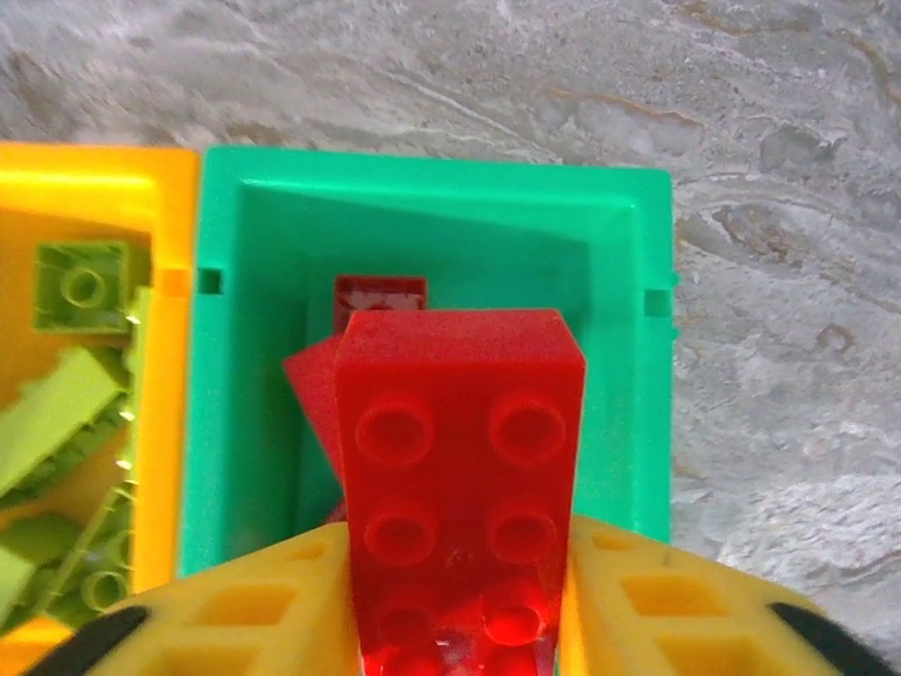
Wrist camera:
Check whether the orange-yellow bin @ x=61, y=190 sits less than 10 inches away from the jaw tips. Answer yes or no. yes
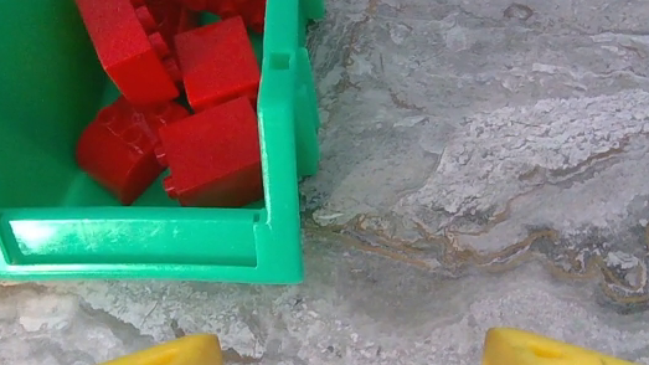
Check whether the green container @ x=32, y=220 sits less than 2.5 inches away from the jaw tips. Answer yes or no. no
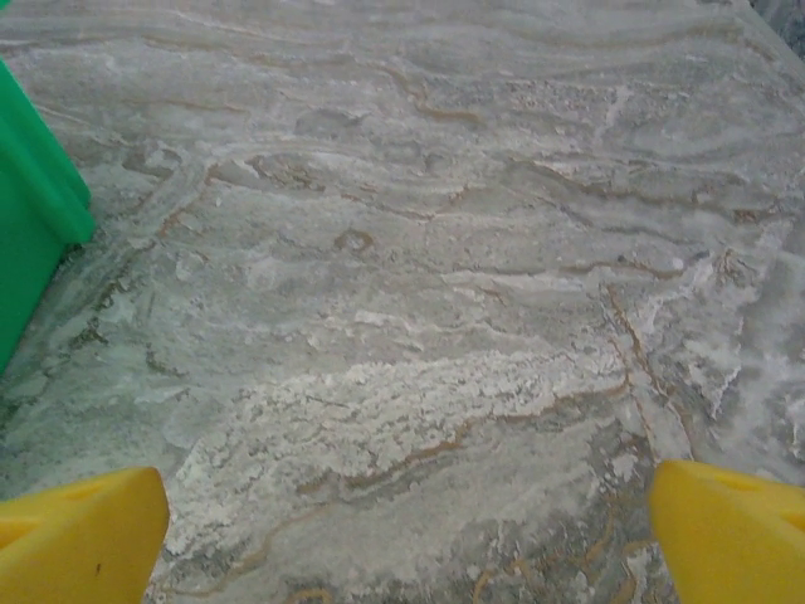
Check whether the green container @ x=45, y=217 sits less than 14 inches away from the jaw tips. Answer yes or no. yes
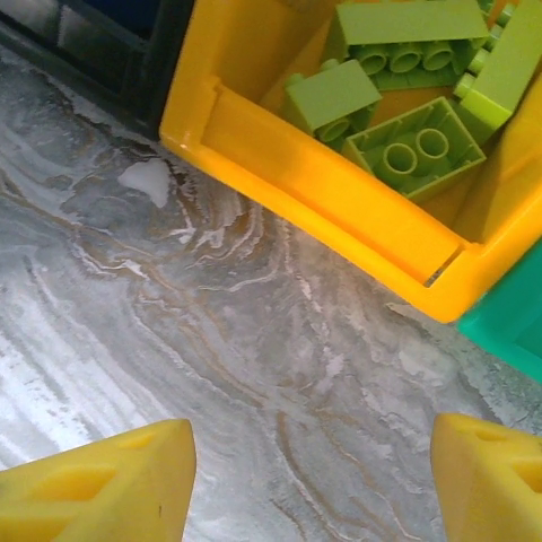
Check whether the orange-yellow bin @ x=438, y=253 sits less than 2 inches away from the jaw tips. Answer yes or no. no
